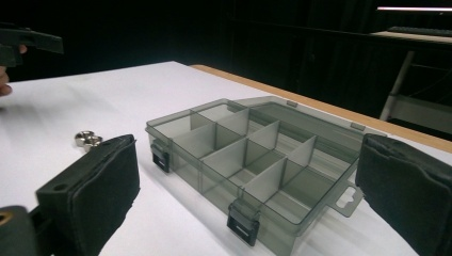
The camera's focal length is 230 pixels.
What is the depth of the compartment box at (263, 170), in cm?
21.6
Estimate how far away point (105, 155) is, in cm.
7.2
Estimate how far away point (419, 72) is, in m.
1.387
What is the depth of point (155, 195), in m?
0.219
